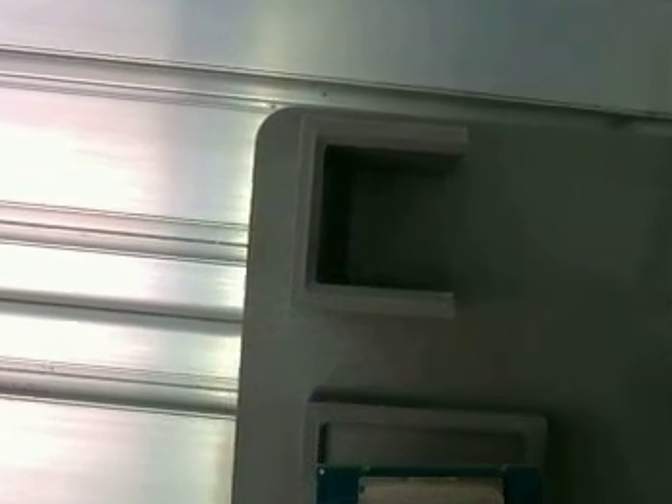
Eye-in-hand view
the table near column 41, row 164 distance from viewpoint: 20 centimetres
range the grey tray near column 619, row 354 to the table near column 41, row 164: 15 centimetres
the grey tray near column 619, row 354 camera depth: 19 centimetres
